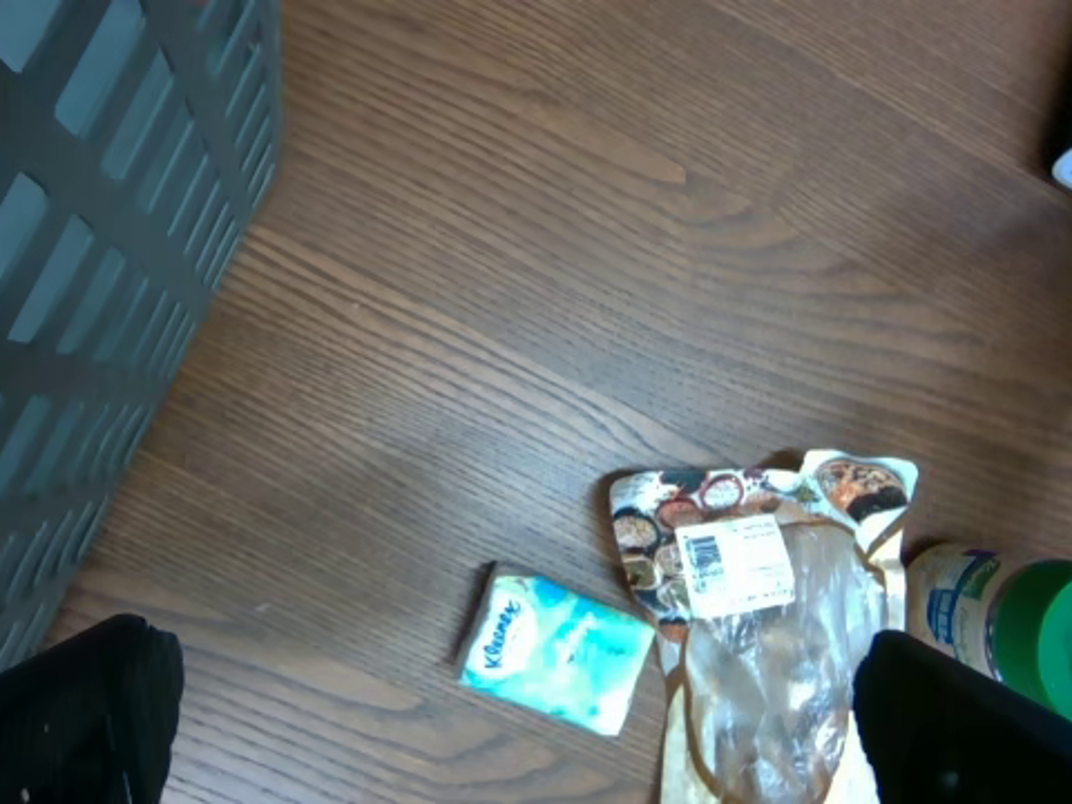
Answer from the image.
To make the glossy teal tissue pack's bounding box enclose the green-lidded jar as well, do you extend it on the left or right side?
right
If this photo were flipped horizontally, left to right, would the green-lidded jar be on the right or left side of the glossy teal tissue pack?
left
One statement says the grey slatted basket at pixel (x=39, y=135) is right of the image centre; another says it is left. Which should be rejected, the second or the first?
the first
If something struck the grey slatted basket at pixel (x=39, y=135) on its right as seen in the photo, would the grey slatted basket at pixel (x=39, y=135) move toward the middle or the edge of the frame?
the edge
